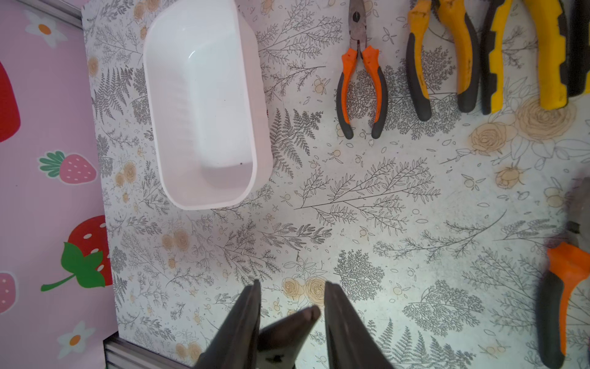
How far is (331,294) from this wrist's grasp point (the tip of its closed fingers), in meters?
0.02

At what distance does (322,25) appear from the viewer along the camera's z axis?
253 millimetres

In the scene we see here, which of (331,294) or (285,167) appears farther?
(285,167)

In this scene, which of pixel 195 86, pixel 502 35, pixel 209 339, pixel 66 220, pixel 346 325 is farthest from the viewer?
pixel 66 220

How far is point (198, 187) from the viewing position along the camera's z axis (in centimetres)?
32.1

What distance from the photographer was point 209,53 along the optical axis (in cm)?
31.7

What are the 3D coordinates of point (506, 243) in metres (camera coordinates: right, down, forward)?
(0.216, 0.059, 0.206)

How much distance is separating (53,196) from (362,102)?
0.65m

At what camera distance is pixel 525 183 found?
197 millimetres

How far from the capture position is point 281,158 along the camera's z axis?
0.945 ft

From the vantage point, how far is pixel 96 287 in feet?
1.66

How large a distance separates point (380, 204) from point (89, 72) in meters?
0.61

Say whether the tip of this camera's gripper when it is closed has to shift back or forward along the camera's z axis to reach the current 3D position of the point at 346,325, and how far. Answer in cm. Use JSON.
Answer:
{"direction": "back", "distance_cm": 2.6}

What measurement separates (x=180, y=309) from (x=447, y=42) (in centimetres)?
54.3

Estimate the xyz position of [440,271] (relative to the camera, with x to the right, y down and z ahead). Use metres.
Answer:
(0.167, 0.094, 0.230)

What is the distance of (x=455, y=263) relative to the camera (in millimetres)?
224

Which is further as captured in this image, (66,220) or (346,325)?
(66,220)

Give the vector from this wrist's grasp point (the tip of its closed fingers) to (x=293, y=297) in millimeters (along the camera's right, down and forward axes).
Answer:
(3, 107, 204)

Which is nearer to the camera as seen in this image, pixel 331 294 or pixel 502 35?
pixel 331 294

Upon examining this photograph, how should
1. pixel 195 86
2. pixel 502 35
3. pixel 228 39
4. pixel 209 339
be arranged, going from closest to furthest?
pixel 502 35, pixel 228 39, pixel 195 86, pixel 209 339

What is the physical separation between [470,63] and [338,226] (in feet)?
0.67

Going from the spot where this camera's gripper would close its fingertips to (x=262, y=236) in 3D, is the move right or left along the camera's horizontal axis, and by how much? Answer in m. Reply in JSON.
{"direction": "left", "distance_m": 0.043}

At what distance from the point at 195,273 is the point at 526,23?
512 millimetres

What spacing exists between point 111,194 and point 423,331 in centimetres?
58.8

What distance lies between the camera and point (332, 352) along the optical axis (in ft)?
0.26

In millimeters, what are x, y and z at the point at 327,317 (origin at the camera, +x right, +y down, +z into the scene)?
(16, 56, 90)

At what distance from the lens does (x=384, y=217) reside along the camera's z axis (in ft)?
0.81
